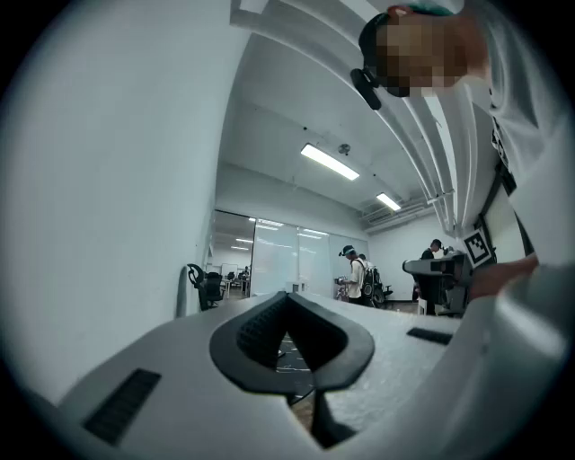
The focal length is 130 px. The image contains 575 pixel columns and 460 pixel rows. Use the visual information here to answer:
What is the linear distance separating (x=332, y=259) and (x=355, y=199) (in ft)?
6.425

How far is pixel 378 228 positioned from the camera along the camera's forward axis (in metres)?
4.376

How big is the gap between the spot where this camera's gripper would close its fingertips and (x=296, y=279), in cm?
313.8

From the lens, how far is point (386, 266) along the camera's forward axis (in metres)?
4.050

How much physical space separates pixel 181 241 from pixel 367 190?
4166mm

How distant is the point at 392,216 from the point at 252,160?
14.828ft

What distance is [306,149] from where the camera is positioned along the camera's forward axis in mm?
1780

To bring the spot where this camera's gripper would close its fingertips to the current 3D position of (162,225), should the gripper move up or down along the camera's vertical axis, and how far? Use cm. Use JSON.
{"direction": "up", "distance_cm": 6.1}

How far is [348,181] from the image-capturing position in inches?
125.72

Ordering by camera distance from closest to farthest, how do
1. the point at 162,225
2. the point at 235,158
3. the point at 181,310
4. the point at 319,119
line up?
the point at 162,225 < the point at 181,310 < the point at 319,119 < the point at 235,158

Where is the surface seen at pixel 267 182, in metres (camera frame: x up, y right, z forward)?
(1.120, -0.482, 3.285)

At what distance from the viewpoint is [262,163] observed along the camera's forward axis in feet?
9.009

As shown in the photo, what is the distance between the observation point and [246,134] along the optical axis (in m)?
2.099

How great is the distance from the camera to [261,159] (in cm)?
266.0

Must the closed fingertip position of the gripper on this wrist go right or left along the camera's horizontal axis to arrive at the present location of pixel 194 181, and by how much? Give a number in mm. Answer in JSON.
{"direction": "left", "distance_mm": 730}

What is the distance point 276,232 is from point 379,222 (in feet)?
11.940

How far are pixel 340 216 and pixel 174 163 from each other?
444.5 centimetres

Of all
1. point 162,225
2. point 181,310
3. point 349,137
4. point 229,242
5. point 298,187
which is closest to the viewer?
point 162,225

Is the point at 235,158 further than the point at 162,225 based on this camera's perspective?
Yes

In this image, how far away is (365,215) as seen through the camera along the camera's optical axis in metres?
4.668

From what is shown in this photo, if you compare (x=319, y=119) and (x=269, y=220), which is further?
(x=269, y=220)

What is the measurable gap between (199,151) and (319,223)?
337.4 centimetres

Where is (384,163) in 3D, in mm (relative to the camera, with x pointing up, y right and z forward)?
(1384, 2138, 2416)

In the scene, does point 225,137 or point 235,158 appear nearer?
point 225,137

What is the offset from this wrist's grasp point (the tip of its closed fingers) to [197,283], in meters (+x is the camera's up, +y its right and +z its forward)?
(-0.406, -0.739, 0.839)

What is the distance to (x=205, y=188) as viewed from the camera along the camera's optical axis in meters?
1.379

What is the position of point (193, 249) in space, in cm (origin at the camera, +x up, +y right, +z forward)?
(-24.8, -105.2, 135.6)
